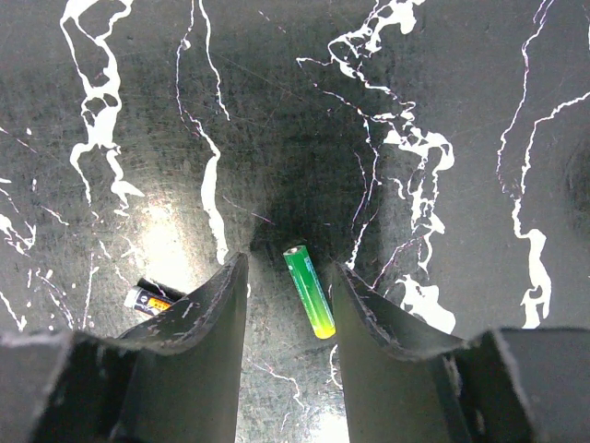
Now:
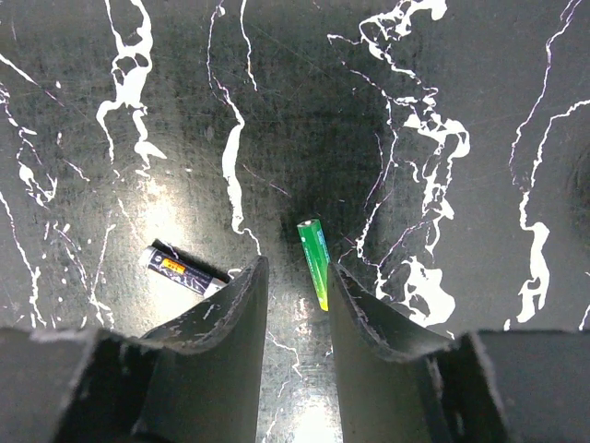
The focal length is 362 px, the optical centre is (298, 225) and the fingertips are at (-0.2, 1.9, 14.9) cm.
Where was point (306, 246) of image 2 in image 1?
[294, 274]
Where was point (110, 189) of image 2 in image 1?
[90, 232]
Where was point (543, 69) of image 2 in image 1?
[521, 74]
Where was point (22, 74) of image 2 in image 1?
out of view
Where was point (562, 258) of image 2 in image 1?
[563, 264]
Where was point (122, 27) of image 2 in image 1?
[88, 69]
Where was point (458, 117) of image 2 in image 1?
[439, 129]
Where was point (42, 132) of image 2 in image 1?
[17, 180]
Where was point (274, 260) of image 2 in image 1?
[263, 290]
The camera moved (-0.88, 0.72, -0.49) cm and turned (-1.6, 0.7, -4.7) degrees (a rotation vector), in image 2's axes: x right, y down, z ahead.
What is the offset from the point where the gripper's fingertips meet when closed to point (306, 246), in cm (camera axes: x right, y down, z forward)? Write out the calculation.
Match in image 1: (294, 274)
Lens distortion: small
Without the rotation = (294, 274) rotated by (1.6, -0.7, 4.7) degrees = (286, 263)
Disparity in x = 286 − 306 = -20 px
Pixels from centre = 286 − 298 = -12 px
Depth = (focal length × move right − pixels from centre × move ahead) / disparity = (362 × (-0.88) − (-12) × (-0.49)) / (-20) = (-318.56 − 5.88) / (-20) = -324.44 / (-20) = 16.2 cm
Right of the camera = (x − centre x) × depth / focal length = (306 − 298) × 16.2 / 362 = 0.4 cm
Down from the camera = (y − centre y) × depth / focal length = (246 − 225) × 16.2 / 362 = 0.9 cm
Offset = (right, down, depth) − fingertips = (0.4, 0.9, 16.2) − (-0.2, 1.9, 14.9) = (0.6, -1.0, 1.3) cm
Would the fingertips close on that exact spot? no
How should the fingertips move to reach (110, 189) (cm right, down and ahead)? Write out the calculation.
Match in image 1: (90, 232)
Lens distortion: small
Without the rotation = (90, 232) rotated by (1.6, -0.7, 4.7) degrees = (85, 205)
Disparity in x = 85 − 110 = -25 px
Pixels from centre = 85 − 298 = -213 px
Depth = (focal length × move right − pixels from centre × move ahead) / disparity = (362 × (-0.88) − (-213) × (-0.49)) / (-25) = (-318.56 − 104.37) / (-25) = -422.93 / (-25) = 16.9 cm
Right of the camera = (x − centre x) × depth / focal length = (110 − 298) × 16.9 / 362 = -8.8 cm
Down from the camera = (y − centre y) × depth / focal length = (189 − 225) × 16.9 / 362 = -1.7 cm
Offset = (right, down, depth) − fingertips = (-8.8, -1.7, 16.9) − (-0.2, 1.9, 14.9) = (-8.6, -3.6, 2.0) cm
Would the fingertips close on that exact spot? no
